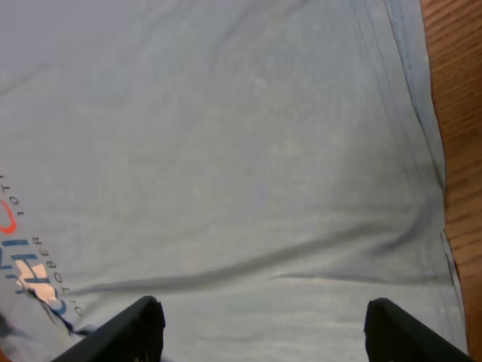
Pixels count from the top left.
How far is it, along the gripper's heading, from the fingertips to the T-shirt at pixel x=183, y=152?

0.188 metres

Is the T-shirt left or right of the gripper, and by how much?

left by 0.063 metres

